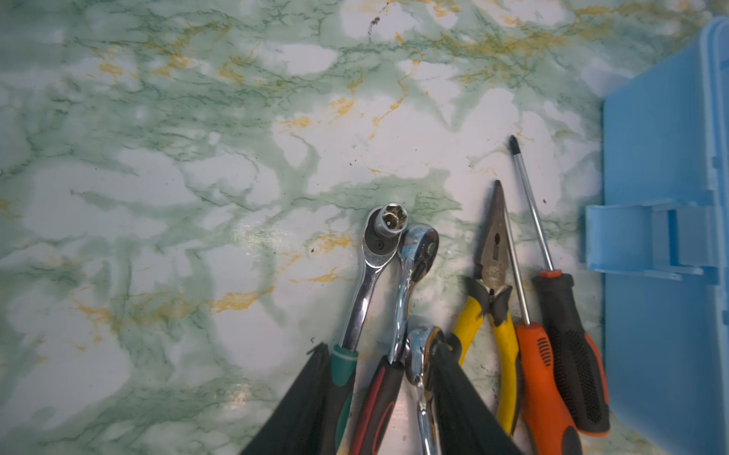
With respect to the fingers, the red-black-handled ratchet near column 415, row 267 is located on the right.
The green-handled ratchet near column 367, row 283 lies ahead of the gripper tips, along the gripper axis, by 7 cm.
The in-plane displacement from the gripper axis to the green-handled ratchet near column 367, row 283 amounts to 1 cm to the left and 3 cm down.
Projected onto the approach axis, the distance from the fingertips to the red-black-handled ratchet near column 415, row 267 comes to 7 cm.
